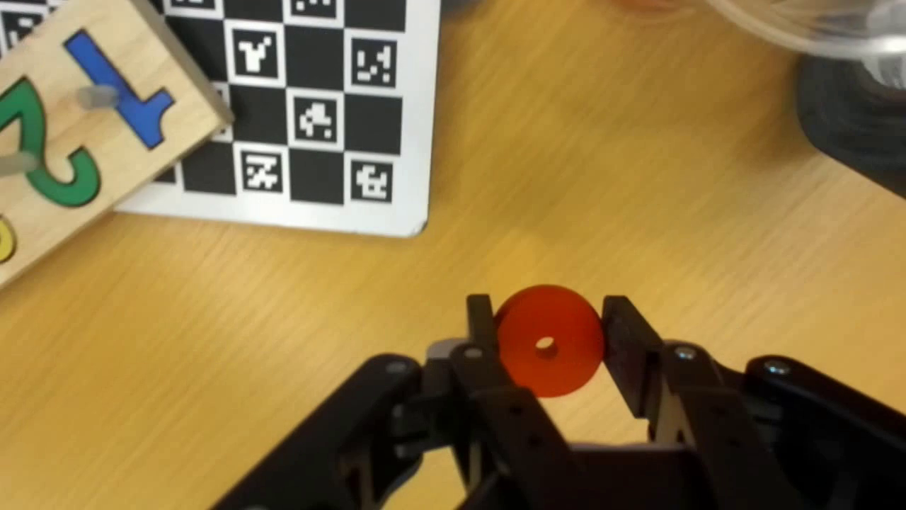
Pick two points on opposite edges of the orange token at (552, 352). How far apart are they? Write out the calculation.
True size ≈ 3.6 cm
Edge pixels: (539, 284), (561, 395)
Apparent size = √((561 − 539)² + (395 − 284)²) = 113 px
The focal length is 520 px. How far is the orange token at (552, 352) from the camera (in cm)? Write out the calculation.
Depth = focal length × true size / apparent size = 520 × 3.6 / 113 = 16.6 cm
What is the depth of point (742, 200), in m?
0.207
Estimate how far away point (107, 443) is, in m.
0.248
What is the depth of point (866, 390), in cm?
23.7
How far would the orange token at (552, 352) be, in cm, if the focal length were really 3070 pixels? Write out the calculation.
Depth = focal length × true size / apparent size = 3070 × 3.6 / 113 = 97.8 cm
